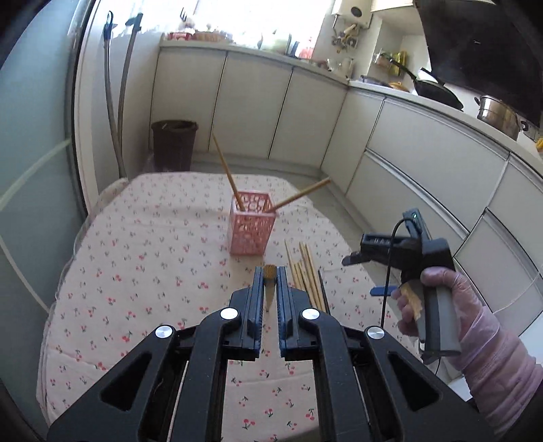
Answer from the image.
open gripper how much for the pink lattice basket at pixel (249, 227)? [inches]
The pink lattice basket at pixel (249, 227): about 3.0 in.
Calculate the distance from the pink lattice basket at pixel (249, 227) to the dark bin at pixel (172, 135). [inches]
31.1 in or so.
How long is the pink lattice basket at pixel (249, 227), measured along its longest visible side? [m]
I'd guess 0.121 m.
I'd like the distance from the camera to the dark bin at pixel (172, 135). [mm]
The camera is 863 mm from the dark bin at pixel (172, 135).
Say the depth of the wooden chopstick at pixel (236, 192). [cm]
The depth is 37.0 cm.
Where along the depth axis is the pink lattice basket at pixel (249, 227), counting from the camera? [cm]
Around 35.8 cm.
